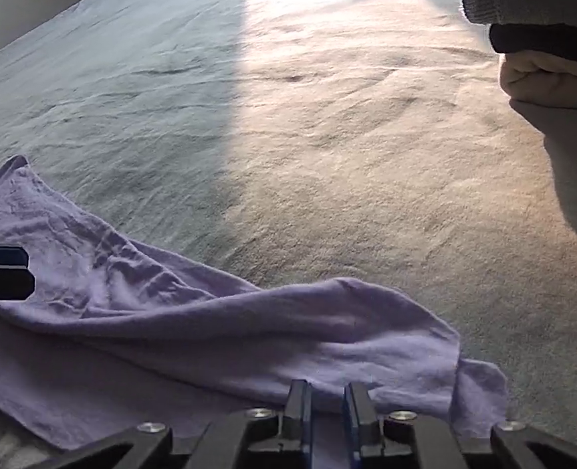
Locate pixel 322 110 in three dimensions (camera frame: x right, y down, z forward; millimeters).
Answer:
(26, -100, 391)

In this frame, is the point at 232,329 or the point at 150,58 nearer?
the point at 232,329

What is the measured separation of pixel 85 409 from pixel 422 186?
217 mm

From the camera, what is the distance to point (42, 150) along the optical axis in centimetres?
49.3

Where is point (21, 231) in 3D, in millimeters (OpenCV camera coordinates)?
(-211, -5, 352)

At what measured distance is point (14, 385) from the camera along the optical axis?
0.749 feet

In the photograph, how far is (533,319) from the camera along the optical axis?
187 mm

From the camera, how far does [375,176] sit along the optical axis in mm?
299

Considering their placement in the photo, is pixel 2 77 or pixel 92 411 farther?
pixel 2 77

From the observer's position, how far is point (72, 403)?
0.210 m

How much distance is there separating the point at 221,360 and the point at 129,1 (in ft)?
4.588

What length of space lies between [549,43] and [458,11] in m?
0.274

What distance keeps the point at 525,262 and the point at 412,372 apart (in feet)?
0.289

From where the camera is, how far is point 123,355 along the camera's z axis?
0.221 m

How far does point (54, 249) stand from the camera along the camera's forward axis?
1.047ft

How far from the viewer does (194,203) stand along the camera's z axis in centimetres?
31.5

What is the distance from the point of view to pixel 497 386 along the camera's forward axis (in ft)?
0.539

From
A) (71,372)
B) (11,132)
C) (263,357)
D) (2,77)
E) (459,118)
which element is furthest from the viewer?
(2,77)

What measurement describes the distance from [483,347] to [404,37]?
402 millimetres

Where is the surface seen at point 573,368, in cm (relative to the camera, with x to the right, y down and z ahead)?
(10.9, 5.0, 16.3)

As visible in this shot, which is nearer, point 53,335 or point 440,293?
point 440,293

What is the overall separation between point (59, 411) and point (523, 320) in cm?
21.3

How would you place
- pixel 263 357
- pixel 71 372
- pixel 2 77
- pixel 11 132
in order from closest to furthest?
1. pixel 263 357
2. pixel 71 372
3. pixel 11 132
4. pixel 2 77
